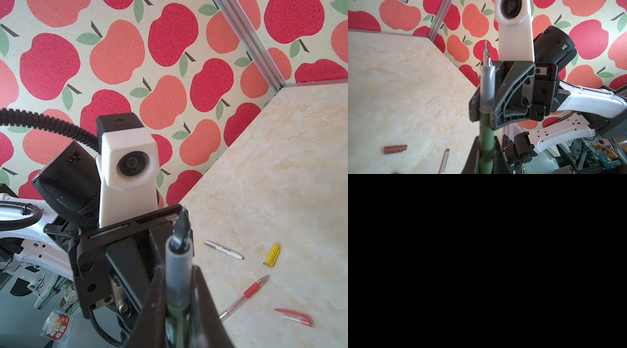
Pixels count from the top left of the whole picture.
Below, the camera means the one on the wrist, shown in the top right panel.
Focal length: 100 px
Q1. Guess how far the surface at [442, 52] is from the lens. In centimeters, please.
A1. around 72.4 cm

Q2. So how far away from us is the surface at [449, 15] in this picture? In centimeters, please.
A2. around 62.8 cm

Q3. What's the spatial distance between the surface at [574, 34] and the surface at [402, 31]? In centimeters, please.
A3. around 89.4 cm

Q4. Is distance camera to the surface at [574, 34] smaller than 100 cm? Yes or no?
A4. yes

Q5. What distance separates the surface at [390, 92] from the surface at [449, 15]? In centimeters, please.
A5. around 55.5 cm

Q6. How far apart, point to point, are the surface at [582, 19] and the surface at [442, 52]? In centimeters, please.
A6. around 82.6 cm

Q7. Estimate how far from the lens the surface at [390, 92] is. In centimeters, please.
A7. around 30.1 cm

